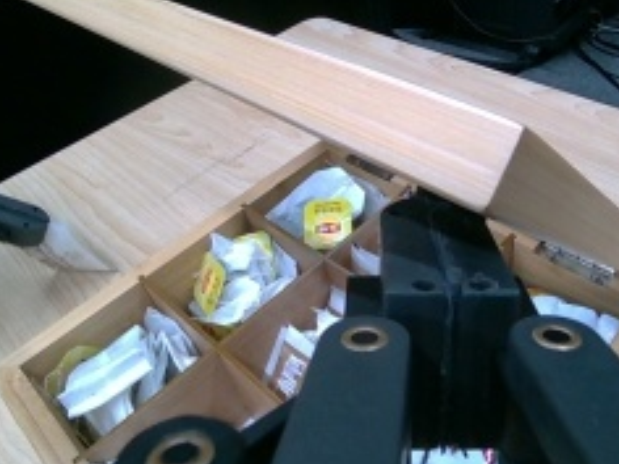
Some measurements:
Q1. Is the spot at pixel [316, 255] nearer to the camera than the spot at pixel [355, 376], or the other way round?
A1. spot at pixel [355, 376]

Q2. How much distance separates the camera from the spot at pixel [575, 365] (inches)?
A2. 2.4

Q3. Would the spot at pixel [559, 334] be farther from the viewpoint than the spot at pixel [305, 213]? Yes or no?
A3. no

Q4. From the camera's point of view, which is nearer: the spot at pixel [166, 363] or the spot at pixel [347, 384]?
A4. spot at pixel [347, 384]

